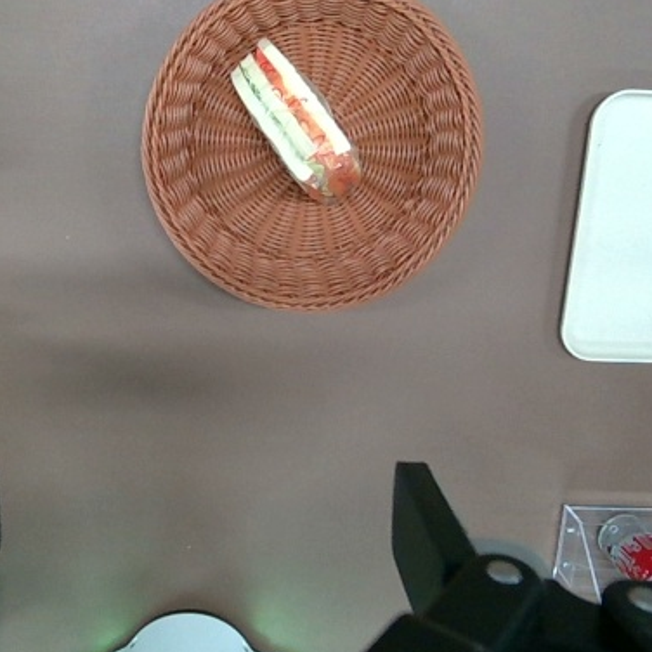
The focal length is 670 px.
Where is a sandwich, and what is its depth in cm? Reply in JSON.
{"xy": [293, 118], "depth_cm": 52.9}
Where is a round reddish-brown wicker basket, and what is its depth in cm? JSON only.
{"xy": [214, 214], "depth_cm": 63.0}
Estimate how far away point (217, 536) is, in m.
0.72
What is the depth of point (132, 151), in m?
0.63
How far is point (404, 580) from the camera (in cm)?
13.4
